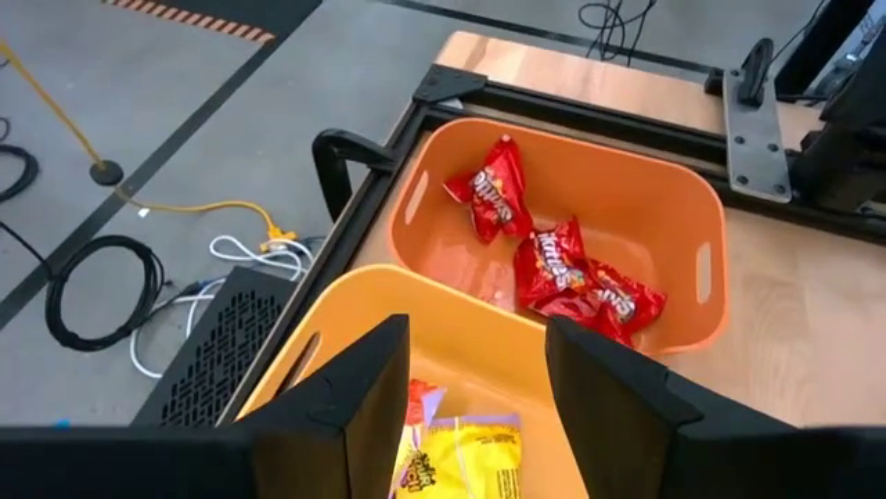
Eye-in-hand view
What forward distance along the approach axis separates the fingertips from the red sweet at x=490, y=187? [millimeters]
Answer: 239
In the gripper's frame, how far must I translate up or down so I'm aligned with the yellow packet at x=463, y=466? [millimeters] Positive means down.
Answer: +142
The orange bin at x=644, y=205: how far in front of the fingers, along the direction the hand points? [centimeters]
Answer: 23.8
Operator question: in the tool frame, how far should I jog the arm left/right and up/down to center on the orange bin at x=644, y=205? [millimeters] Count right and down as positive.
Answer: [+140, +27]
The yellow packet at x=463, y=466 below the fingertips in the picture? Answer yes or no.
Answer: yes
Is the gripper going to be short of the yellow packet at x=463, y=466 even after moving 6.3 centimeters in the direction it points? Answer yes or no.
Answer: yes
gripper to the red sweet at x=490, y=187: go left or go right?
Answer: right
